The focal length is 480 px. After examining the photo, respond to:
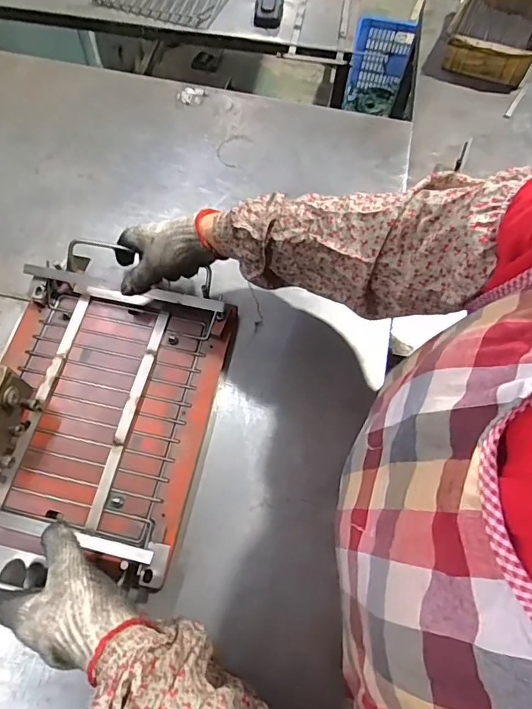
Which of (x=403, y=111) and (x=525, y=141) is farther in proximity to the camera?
(x=403, y=111)

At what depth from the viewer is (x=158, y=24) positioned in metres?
0.863

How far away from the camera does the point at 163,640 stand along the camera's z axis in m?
0.370

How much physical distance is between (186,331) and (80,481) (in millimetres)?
192

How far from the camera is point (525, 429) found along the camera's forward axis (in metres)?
0.232

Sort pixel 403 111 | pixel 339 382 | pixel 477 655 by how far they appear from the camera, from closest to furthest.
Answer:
pixel 477 655 → pixel 339 382 → pixel 403 111

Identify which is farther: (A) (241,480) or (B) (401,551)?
(A) (241,480)

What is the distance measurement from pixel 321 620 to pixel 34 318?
0.439 meters

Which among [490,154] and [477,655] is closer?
[477,655]

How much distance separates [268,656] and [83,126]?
2.333ft

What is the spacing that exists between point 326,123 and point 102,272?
40.2 centimetres

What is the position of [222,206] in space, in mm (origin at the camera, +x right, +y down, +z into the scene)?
(-60, -201, 638)

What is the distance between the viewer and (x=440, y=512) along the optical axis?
0.253 metres

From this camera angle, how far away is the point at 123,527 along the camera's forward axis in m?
0.460

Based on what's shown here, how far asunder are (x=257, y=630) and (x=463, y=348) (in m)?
0.317

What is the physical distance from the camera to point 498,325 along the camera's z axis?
27.3 cm

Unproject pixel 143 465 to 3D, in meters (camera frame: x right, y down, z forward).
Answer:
(-0.124, 0.112, 0.483)

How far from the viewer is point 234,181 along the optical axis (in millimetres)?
655

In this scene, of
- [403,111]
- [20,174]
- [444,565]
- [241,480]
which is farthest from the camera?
[403,111]

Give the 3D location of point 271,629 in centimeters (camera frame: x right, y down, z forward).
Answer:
(0.4, 24.5, 43.6)

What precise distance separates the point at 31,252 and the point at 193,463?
1.137 feet

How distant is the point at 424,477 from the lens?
0.911ft

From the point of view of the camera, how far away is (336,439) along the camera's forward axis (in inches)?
20.38
